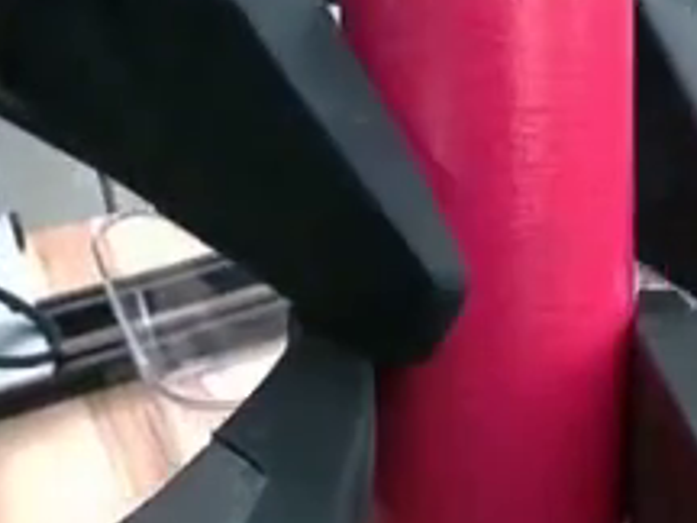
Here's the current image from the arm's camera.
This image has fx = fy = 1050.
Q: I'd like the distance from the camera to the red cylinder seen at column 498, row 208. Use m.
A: ~0.096 m.
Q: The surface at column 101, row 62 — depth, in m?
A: ~0.121 m.
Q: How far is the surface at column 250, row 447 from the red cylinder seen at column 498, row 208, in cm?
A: ~3.3 cm.
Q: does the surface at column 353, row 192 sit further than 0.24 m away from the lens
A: No.
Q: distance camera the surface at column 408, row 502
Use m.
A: ~0.099 m.
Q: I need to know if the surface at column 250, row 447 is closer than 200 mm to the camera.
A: Yes.
